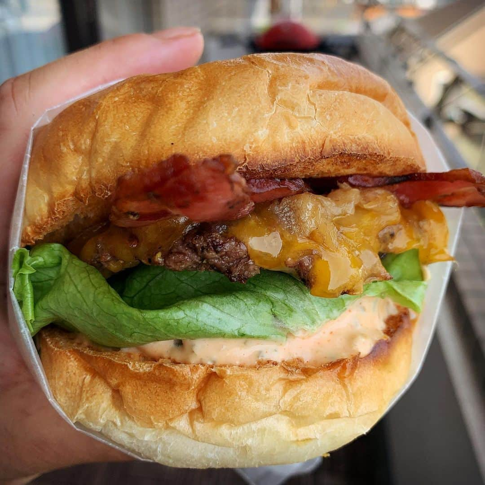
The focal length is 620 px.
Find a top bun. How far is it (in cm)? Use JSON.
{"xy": [217, 123], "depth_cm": 14.4}
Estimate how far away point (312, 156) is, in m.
0.15
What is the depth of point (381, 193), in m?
0.17
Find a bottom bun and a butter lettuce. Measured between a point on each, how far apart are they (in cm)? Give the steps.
Bottom bun: pixel (224, 401), depth ≈ 15.6 cm
Butter lettuce: pixel (184, 298), depth ≈ 17.4 cm
Offset across the image ≈ 2.7 cm
Depth offset = 17.4 − 15.6 = 1.8 cm
Total distance = √(offset across the image² + depth offset²) = √(2.7² + 1.8²) = 3.2 cm
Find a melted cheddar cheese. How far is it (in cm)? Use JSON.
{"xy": [302, 237], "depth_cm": 15.9}
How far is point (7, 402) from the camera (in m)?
0.20
